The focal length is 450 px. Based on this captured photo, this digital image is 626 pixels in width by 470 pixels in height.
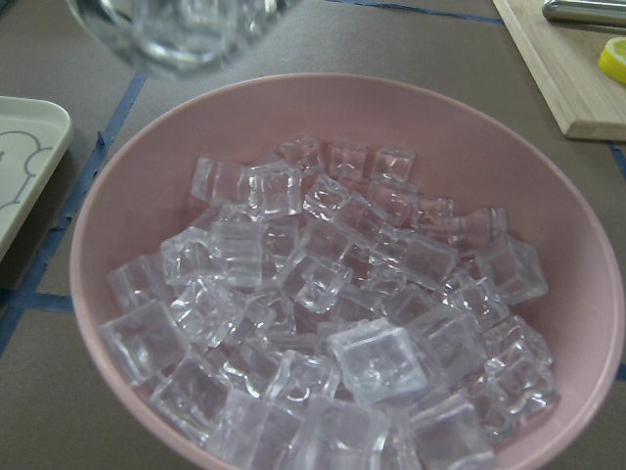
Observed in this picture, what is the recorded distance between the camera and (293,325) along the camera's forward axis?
0.637 feet

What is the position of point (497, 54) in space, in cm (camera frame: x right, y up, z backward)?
(18.2, 18.2, -45.1)

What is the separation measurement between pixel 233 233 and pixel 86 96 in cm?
22.7

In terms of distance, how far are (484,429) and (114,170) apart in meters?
0.167

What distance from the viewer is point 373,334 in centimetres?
17.8

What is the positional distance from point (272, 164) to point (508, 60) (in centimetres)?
32.8

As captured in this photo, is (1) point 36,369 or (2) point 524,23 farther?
(2) point 524,23

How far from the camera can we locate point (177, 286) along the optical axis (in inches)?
7.52

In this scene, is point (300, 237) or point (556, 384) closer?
point (556, 384)

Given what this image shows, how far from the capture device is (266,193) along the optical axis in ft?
0.747

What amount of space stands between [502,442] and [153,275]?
144 mm

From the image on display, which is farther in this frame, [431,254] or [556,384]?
[431,254]

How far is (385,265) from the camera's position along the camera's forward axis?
0.708 feet

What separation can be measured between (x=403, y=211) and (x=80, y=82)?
0.947ft

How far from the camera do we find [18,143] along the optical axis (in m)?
0.314

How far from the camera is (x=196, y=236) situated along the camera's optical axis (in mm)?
207

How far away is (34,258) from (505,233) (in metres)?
0.258

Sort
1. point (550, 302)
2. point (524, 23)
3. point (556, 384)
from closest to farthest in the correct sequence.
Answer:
point (556, 384) < point (550, 302) < point (524, 23)

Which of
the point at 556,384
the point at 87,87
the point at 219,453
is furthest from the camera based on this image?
the point at 87,87

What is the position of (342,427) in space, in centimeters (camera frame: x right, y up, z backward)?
(0.9, -6.1, -14.6)

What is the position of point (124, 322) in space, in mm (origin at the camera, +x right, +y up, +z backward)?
(-63, -28, -152)

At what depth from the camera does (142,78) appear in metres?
0.374

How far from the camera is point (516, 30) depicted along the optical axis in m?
0.465
